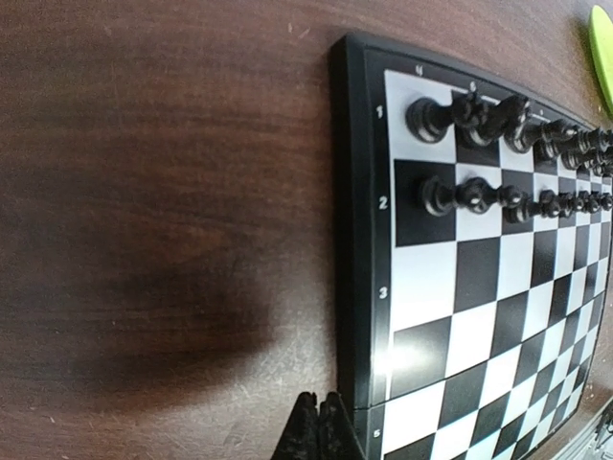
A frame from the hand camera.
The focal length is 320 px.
Which one's nearer, the spot at (552, 238) or the spot at (576, 112)?
spot at (552, 238)

From this vantage point, how far off is the spot at (306, 367)? [centimetres] Digits only.
12.1

how far apart the spot at (576, 112) and the spot at (143, 260)
[centimetres] Digits only.
31.0

Which is the more distant of the spot at (143, 260) and the spot at (563, 192)?
spot at (563, 192)

Is the spot at (359, 366) more distant from the camera than 7.3 cm? True or false?
True.

How far does the camera sit from the spot at (535, 427)? [centimetres] Digits only.
18.8

Determine the distance from the spot at (535, 427) to the spot at (306, 367). [centimetres] Digits only.
21.8

